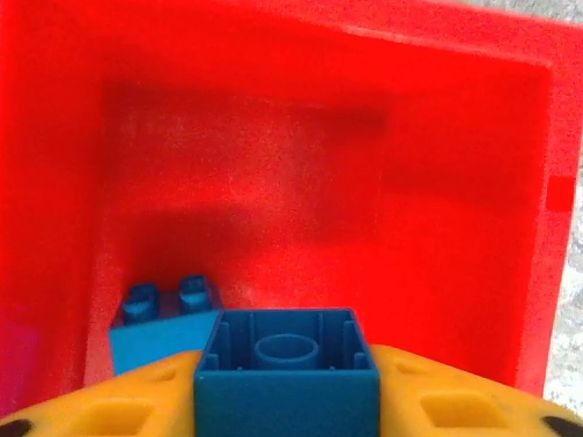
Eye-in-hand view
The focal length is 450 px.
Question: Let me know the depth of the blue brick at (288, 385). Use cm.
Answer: 7.9

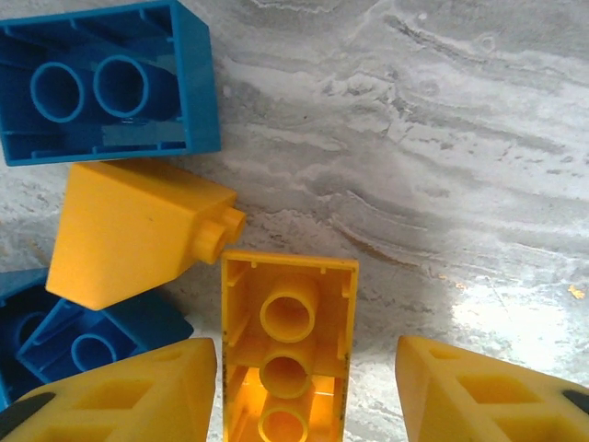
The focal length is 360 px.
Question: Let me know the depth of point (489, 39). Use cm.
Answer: 8.7

